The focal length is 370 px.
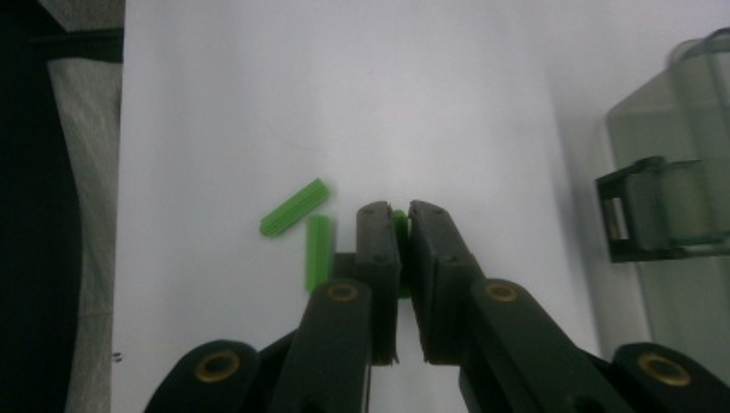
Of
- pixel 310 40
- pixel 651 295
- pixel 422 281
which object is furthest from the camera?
pixel 310 40

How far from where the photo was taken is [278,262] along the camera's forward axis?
12.1 centimetres

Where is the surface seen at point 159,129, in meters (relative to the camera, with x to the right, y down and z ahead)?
(-0.071, -0.027, 0.129)

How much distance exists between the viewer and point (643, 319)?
0.114m

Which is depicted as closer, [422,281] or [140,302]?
[422,281]

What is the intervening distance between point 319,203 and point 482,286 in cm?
6.8

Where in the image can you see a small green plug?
(400, 222)

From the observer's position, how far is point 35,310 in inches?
6.54

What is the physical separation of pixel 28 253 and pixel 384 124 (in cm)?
16.9

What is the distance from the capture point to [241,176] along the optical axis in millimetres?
126

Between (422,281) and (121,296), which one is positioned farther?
(121,296)

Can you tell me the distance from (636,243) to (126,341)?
154 millimetres

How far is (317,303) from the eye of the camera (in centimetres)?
6.6

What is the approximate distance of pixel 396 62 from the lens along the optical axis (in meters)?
0.132

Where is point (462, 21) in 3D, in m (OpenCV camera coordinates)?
(0.036, -0.067, 0.134)

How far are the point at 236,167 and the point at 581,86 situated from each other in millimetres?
122

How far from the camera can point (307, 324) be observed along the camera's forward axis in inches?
2.39

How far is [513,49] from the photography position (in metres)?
0.132
